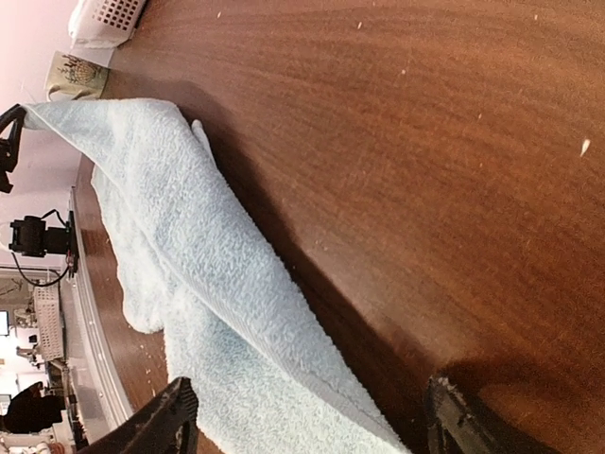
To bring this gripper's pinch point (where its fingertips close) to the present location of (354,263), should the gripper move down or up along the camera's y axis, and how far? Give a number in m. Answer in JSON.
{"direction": "up", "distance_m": 0.040}

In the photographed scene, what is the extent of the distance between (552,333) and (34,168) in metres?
1.00

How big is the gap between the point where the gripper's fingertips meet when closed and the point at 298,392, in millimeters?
28

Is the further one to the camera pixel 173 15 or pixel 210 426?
pixel 173 15

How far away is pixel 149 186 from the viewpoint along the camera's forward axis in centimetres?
17.4

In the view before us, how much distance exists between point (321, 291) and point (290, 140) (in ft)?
0.23

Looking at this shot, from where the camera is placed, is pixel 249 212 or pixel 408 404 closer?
pixel 408 404

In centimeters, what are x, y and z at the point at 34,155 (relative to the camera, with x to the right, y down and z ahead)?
(-71.9, -18.3, 61.8)

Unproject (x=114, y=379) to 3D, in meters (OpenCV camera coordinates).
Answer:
(-0.256, 0.206, 0.340)

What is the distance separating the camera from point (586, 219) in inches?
2.63

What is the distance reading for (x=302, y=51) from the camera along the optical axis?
0.486ft

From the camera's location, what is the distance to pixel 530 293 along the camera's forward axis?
7.7 centimetres

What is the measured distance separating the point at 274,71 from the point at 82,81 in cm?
62.6

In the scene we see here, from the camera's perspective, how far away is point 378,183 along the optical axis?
115 mm

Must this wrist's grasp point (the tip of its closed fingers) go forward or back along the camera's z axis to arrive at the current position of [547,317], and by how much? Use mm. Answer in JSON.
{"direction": "back", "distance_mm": 20}

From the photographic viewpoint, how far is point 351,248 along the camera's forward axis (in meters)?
0.12

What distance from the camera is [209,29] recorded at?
227mm

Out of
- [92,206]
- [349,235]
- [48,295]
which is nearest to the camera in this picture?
[349,235]

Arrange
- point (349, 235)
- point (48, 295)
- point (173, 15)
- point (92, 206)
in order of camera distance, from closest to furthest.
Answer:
point (349, 235), point (173, 15), point (92, 206), point (48, 295)

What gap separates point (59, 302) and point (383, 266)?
3.551 feet

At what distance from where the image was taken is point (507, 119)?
85mm

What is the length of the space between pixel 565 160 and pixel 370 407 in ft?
0.34

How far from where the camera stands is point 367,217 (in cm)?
11.8

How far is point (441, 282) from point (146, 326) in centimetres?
24.7

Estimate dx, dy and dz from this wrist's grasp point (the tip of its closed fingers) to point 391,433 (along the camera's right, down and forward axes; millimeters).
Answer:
(28, 18, 1)

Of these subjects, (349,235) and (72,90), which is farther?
(72,90)

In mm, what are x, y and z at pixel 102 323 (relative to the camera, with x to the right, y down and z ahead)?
(-291, 139, 378)
